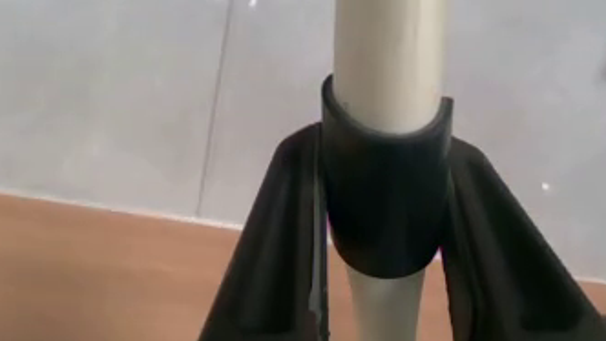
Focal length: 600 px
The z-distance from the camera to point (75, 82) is 64.2 centimeters.
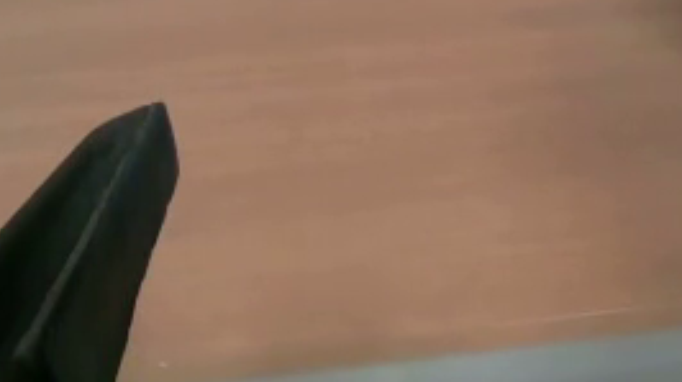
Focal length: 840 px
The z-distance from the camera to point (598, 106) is 48.2 centimeters.
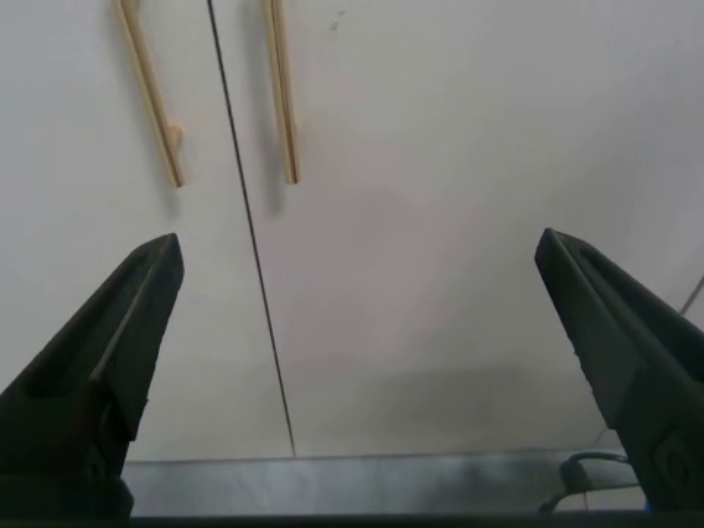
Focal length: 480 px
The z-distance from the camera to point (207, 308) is 46.3 centimeters.
